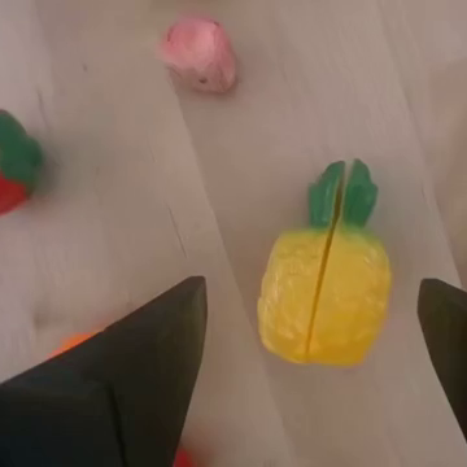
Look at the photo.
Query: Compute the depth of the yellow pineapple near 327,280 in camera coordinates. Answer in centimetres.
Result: 14.3
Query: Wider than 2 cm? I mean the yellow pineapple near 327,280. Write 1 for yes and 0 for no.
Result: 1
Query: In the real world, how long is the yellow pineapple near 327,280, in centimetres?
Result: 7.5
